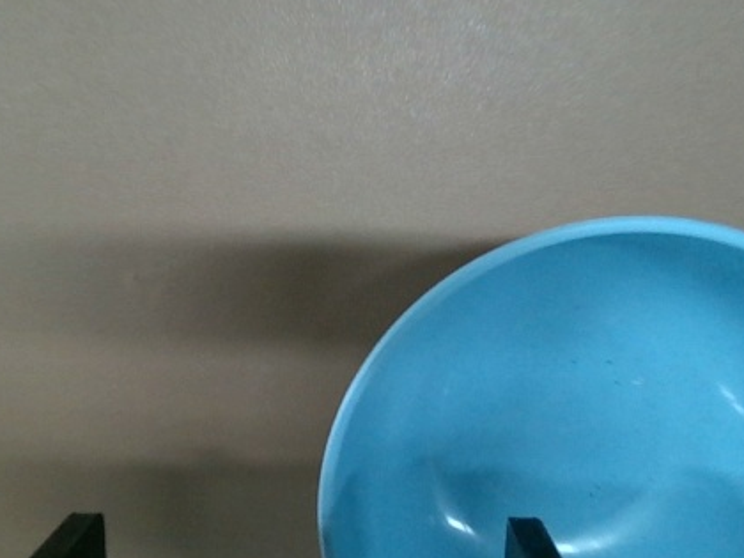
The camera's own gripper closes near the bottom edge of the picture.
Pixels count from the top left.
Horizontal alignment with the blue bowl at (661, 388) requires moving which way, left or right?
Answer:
right
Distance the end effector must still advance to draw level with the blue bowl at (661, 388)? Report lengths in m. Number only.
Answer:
0.025
